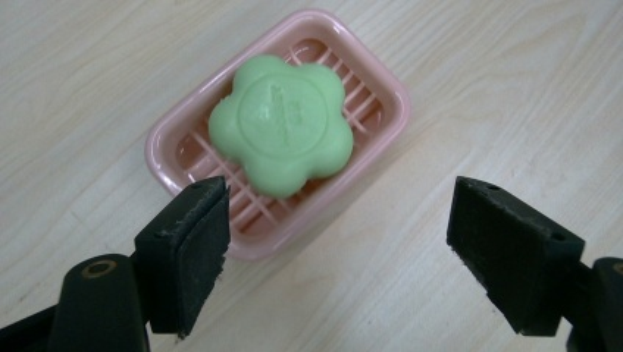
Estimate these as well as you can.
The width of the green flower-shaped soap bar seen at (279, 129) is 6.3cm.
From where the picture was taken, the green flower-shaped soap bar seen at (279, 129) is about 13.5cm away.
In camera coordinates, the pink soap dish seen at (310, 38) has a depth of 17.6cm.
